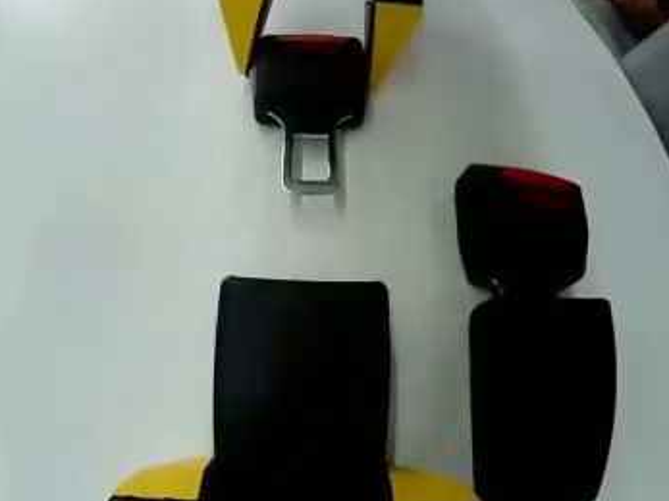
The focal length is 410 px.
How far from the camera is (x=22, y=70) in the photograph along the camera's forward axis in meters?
0.18

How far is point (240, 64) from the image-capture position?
7.05 inches

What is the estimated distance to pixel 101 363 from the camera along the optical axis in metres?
0.13

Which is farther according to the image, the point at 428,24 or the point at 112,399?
the point at 428,24

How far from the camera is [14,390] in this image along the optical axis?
0.12 meters

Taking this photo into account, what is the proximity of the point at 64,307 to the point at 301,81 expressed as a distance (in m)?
0.14

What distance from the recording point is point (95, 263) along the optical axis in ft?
0.47

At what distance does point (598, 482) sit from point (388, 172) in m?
0.15

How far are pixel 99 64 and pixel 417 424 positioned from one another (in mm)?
240

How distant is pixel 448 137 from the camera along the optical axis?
7.32 inches

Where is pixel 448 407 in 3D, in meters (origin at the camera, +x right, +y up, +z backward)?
(0.042, -0.056, -0.136)

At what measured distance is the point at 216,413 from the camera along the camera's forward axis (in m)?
0.10

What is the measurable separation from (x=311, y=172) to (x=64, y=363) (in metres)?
0.13

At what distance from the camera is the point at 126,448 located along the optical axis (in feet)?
0.38

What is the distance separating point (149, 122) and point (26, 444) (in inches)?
6.00

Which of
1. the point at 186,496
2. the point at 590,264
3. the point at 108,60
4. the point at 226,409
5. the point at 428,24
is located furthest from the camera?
the point at 428,24

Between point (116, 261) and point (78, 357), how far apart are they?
41 mm

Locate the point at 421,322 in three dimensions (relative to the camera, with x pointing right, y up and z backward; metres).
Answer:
(0.033, -0.026, -0.148)

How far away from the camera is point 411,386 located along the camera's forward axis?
0.14m

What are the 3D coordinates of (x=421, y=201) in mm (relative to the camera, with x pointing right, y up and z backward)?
(37, 21, -169)

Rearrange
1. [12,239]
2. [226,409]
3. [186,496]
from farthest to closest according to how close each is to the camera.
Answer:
[12,239], [226,409], [186,496]

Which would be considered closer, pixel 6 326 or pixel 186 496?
pixel 186 496

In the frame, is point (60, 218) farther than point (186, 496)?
Yes
